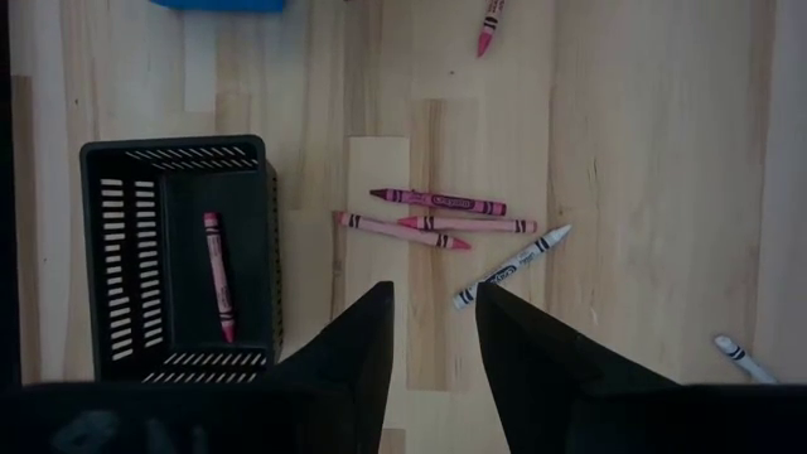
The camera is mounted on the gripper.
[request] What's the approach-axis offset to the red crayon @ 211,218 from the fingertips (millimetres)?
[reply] 169 millimetres
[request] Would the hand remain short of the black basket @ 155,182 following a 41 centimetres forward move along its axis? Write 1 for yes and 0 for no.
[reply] 0
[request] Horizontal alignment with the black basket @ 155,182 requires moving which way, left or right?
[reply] Left
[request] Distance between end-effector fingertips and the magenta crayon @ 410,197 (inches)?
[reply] 6.6 inches
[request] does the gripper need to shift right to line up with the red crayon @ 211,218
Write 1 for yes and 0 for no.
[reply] 0
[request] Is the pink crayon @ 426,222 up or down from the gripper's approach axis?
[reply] Down
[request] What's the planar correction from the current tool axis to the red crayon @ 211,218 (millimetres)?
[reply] Left 145 millimetres, down 33 millimetres
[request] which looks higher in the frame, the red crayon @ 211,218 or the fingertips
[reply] The red crayon @ 211,218
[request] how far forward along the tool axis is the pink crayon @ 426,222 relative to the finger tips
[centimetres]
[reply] 16.3 centimetres
